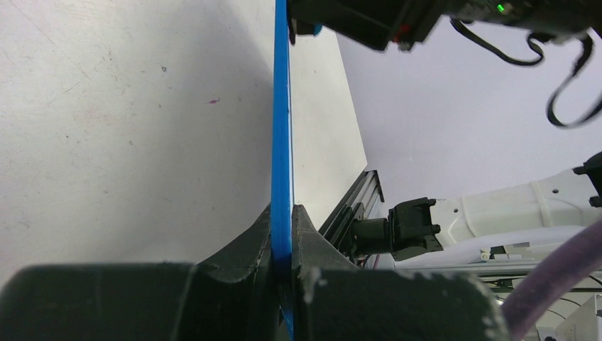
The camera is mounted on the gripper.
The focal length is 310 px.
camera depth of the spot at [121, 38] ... 0.20 meters.
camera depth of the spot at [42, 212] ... 0.15 meters.
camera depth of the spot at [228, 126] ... 0.29 meters.
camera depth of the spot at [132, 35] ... 0.21 meters.
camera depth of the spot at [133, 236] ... 0.19 meters.
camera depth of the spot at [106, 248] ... 0.17 meters.
